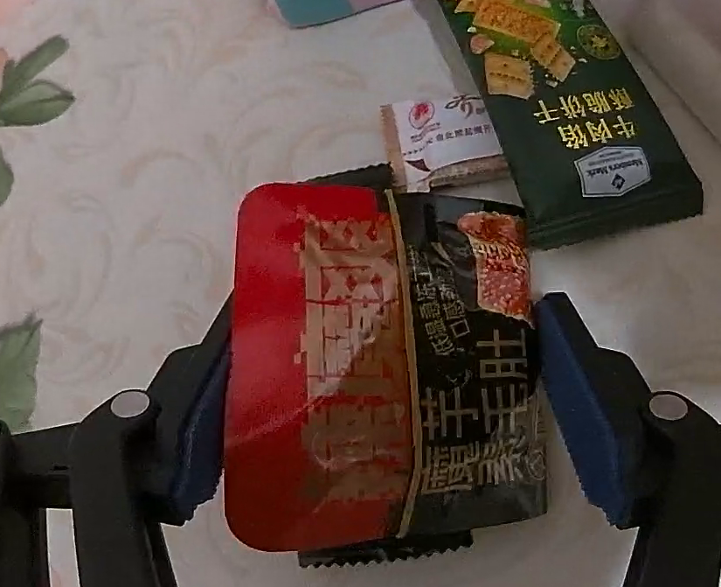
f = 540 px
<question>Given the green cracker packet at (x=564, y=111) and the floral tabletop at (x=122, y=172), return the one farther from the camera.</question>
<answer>The floral tabletop sits farther back.</answer>
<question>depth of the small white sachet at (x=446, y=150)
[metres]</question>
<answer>I'd say 0.138 metres.</answer>
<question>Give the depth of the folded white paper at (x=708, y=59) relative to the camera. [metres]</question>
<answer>0.105 metres from the camera.</answer>
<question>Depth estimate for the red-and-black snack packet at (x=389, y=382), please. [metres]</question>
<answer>Approximately 0.102 metres.</answer>
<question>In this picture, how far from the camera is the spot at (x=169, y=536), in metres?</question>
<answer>Roughly 0.131 metres from the viewpoint.</answer>
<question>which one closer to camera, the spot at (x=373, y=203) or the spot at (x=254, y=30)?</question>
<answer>It looks like the spot at (x=373, y=203) is nearer.</answer>
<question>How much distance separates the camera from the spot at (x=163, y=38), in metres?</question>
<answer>About 0.169 metres from the camera.</answer>
